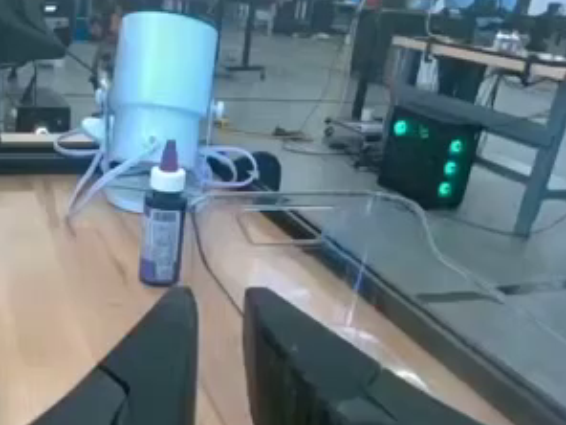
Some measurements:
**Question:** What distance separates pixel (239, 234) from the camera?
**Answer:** The camera is 25.2 inches from pixel (239, 234).

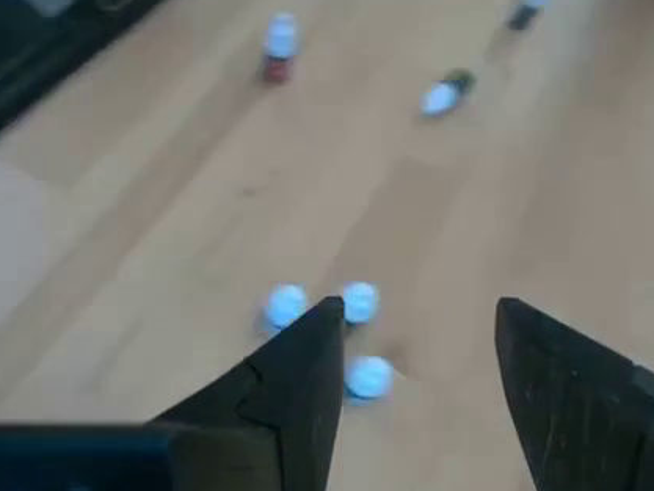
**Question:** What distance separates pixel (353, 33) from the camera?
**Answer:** The camera is 14.3 inches from pixel (353, 33).

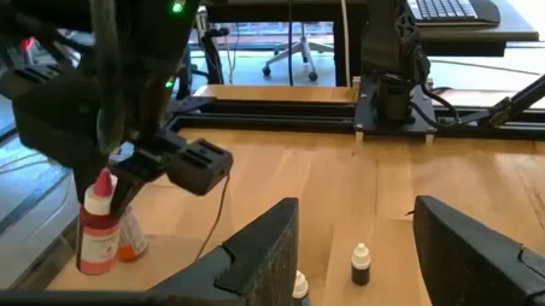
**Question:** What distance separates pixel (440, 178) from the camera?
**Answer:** The camera is 19.8 inches from pixel (440, 178).

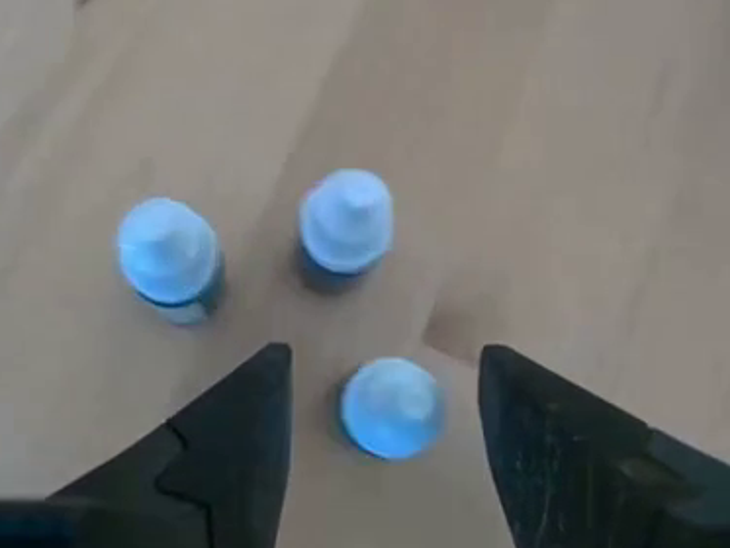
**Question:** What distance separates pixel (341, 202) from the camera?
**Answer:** The camera is 4.3 inches from pixel (341, 202).

